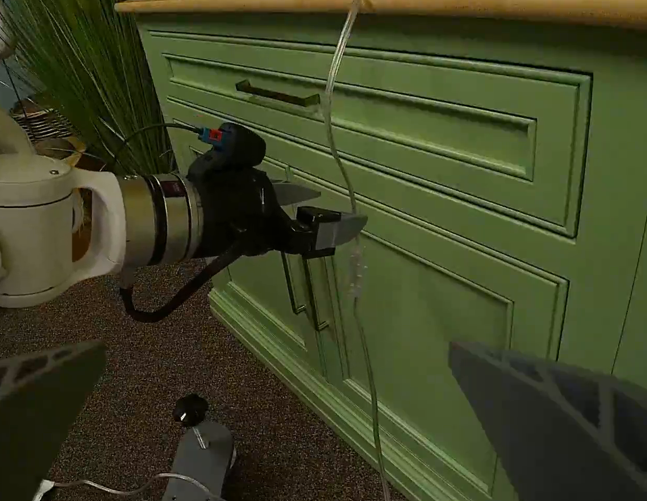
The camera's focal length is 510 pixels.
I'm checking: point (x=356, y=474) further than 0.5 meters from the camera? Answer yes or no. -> Yes
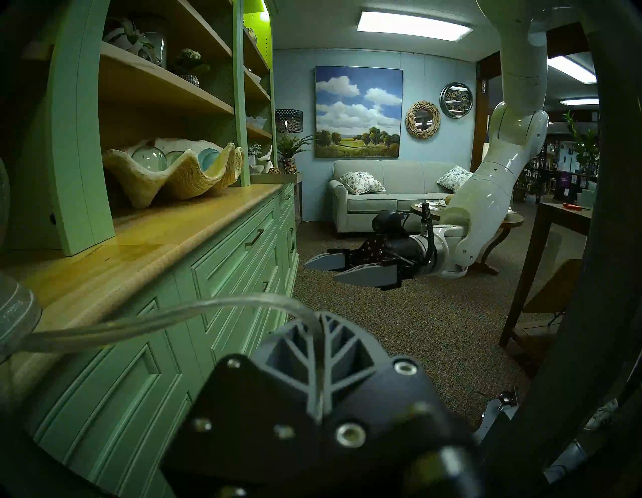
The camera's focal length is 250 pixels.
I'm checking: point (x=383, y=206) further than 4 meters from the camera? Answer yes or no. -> No
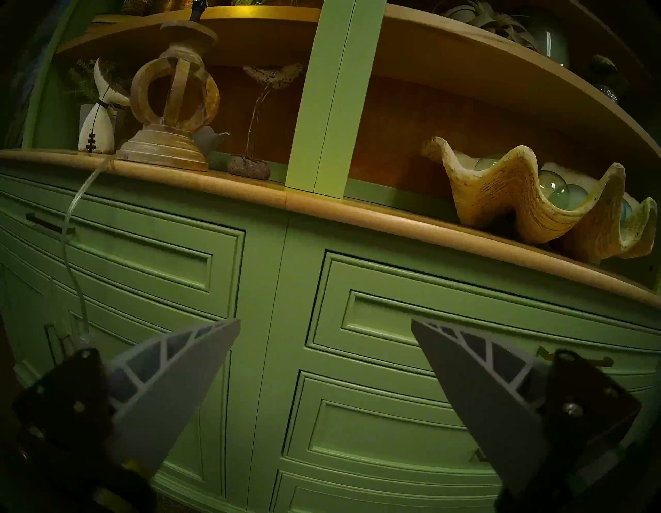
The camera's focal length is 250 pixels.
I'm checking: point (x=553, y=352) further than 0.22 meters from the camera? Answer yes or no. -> Yes
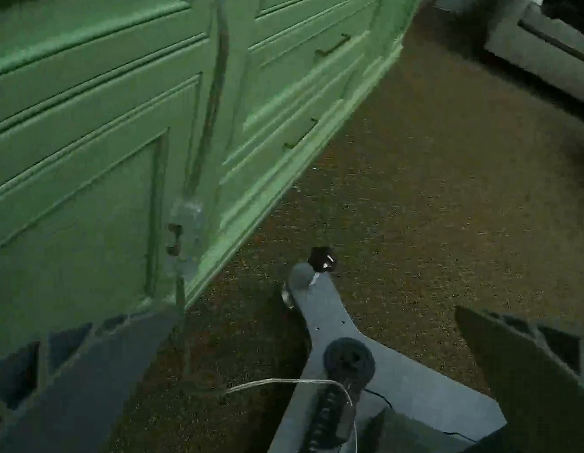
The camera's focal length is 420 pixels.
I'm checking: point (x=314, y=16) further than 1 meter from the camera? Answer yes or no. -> No
